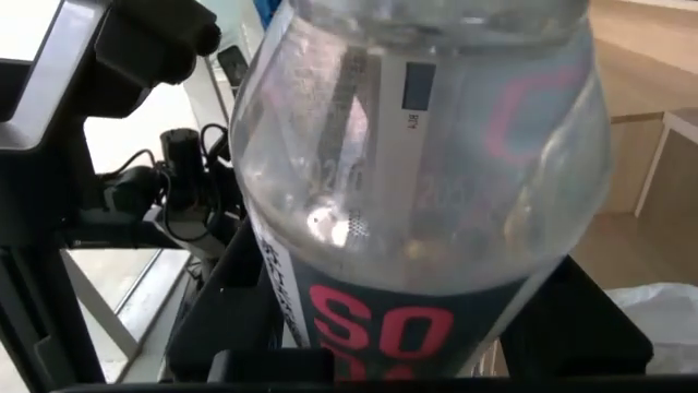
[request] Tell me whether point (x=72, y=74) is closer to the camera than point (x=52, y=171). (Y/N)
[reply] Y
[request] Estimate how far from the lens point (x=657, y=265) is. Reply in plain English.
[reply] Depth: 773 millimetres.
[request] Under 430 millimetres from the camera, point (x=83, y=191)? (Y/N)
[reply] Y
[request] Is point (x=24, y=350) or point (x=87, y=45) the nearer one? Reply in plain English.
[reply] Point (x=87, y=45) is in front.
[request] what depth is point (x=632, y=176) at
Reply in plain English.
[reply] 793 millimetres or so.
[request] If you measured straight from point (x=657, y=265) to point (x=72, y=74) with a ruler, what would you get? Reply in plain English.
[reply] ~1038 millimetres
